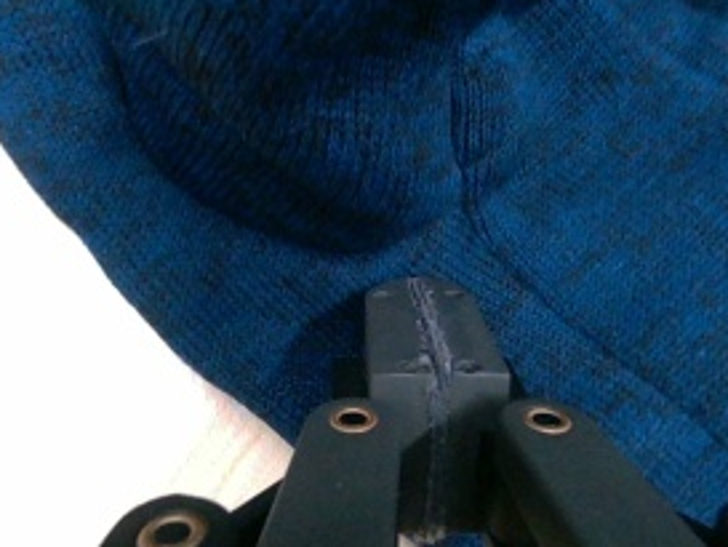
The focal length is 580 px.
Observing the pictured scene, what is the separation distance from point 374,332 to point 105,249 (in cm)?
6.2

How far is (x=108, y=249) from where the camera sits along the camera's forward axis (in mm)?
115

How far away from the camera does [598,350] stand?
11.8cm

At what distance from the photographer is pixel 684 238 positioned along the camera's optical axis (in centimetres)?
12.5

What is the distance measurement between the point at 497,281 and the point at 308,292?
0.130 ft

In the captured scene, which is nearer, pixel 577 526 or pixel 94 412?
pixel 577 526

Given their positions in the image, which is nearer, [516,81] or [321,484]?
[321,484]

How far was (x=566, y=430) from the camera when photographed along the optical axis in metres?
0.071

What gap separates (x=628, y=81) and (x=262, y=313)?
97mm

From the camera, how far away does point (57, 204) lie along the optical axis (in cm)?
11.7

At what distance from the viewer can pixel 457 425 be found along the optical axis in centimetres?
7.9

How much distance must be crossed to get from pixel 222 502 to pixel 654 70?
13.2 cm

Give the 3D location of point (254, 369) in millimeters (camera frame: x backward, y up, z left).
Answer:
(-112, -19, 21)

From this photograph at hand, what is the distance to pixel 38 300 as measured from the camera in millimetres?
113

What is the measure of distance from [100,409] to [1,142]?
0.195 feet

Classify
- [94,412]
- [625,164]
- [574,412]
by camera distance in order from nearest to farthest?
[574,412]
[94,412]
[625,164]

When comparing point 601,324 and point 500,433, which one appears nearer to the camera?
point 500,433

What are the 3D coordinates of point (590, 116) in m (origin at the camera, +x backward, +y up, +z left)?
(-0.131, 0.035, -0.051)

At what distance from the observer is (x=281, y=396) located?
10.6 cm

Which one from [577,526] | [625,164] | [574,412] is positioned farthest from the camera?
[625,164]

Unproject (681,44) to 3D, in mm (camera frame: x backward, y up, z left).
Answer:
(-137, 54, -75)

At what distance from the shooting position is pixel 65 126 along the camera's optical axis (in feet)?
0.391

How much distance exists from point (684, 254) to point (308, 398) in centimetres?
8.6
